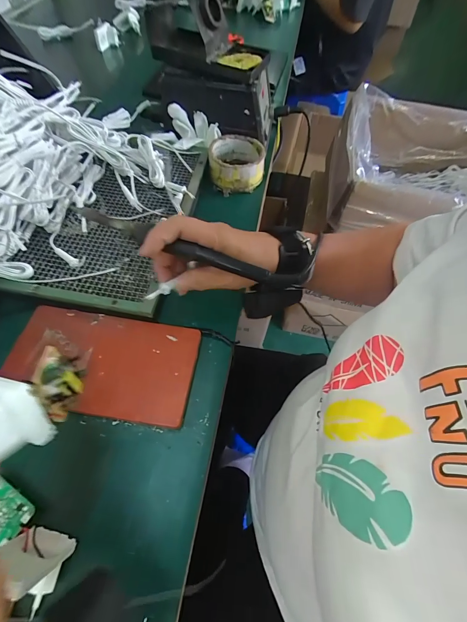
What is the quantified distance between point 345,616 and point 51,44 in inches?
40.20

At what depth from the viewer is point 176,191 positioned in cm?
40.4

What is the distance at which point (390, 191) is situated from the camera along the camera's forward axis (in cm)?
60.1

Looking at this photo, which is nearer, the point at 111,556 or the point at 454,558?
the point at 454,558

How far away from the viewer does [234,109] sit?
433 mm

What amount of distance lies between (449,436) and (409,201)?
23.26 inches

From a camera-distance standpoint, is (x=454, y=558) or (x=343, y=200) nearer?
(x=454, y=558)

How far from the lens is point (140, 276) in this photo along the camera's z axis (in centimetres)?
33.7

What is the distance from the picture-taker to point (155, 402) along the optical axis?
281 millimetres

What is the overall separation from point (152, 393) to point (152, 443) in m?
0.04

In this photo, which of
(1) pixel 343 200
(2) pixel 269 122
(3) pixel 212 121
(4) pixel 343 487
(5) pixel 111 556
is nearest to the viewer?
(4) pixel 343 487

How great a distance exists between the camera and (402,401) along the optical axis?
183 mm

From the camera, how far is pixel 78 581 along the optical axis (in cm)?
21.7

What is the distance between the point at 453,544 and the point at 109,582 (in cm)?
22.8

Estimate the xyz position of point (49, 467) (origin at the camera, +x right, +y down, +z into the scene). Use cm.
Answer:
(-15.9, 13.6, 25.9)

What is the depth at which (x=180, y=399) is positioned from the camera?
283 mm

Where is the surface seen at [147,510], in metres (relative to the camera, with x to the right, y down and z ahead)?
(-0.071, 0.165, 0.248)

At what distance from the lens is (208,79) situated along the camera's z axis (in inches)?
16.17

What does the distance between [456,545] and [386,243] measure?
268mm

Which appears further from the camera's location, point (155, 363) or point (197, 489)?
point (155, 363)

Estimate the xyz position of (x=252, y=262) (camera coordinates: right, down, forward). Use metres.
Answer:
(0.017, -0.044, 0.269)

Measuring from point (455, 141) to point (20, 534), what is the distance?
1.16 meters

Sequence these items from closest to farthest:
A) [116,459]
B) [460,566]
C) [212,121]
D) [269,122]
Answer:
[460,566] → [116,459] → [212,121] → [269,122]
